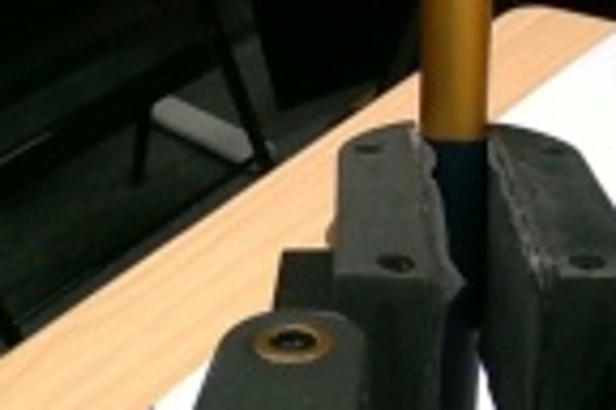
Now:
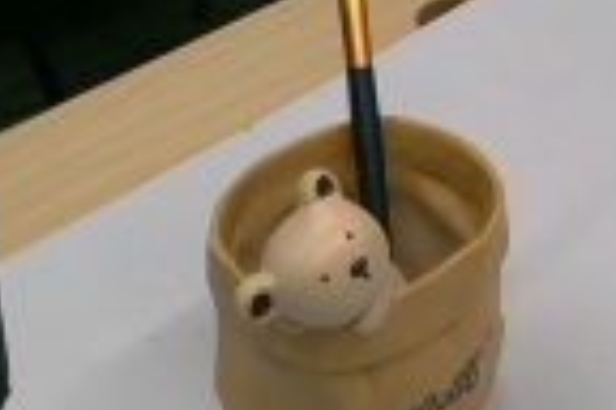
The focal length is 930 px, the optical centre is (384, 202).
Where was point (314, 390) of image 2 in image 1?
out of view
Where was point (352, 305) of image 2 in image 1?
out of view
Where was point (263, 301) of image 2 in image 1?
out of view
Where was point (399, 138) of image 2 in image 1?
out of view
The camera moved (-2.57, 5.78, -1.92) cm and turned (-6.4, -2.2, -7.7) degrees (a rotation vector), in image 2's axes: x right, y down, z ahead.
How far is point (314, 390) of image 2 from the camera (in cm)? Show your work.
In image 1: out of view, so can't triangulate
Depth: about 22.1 cm
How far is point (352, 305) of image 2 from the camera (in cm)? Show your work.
In image 1: out of view, so can't triangulate
Depth: about 19.6 cm
